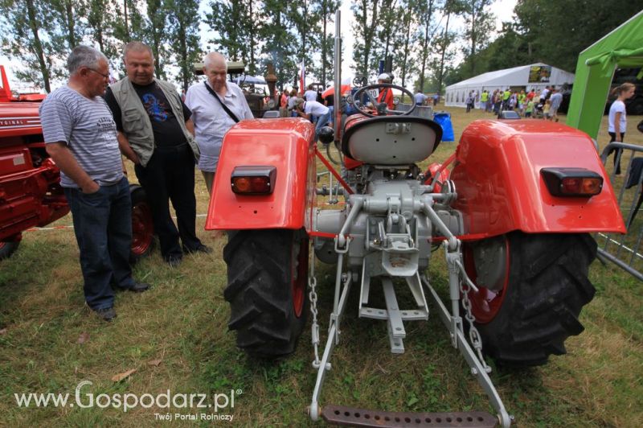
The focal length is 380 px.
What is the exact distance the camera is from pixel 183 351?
7.49ft

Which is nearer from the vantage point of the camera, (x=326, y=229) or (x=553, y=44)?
(x=326, y=229)

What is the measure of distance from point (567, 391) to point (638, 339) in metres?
0.89

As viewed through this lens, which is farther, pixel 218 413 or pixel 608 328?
pixel 608 328

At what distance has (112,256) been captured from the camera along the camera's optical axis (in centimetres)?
290

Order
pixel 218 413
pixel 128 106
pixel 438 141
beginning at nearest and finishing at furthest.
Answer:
pixel 218 413, pixel 438 141, pixel 128 106

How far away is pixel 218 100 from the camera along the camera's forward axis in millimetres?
3338

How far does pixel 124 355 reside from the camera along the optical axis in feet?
7.45

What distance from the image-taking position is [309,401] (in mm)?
1881

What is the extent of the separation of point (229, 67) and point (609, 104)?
62.8 feet

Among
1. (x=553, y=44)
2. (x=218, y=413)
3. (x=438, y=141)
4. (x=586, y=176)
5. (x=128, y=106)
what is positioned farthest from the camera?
(x=553, y=44)

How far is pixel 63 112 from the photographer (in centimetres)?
228

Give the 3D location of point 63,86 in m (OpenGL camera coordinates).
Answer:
(-1.60, 0.79, -2.33)

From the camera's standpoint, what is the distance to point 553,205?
5.10ft

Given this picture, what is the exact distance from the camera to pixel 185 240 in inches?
144

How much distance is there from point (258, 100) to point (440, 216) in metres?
12.6

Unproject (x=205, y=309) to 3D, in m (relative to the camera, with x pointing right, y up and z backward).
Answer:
(-0.84, -0.69, -2.71)

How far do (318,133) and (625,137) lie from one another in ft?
44.6

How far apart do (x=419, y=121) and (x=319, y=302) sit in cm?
141

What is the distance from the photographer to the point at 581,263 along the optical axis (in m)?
1.64

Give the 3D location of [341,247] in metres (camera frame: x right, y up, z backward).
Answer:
(0.10, -0.16, -1.84)

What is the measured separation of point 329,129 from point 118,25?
66.5 ft

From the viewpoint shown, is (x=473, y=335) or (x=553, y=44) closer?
(x=473, y=335)
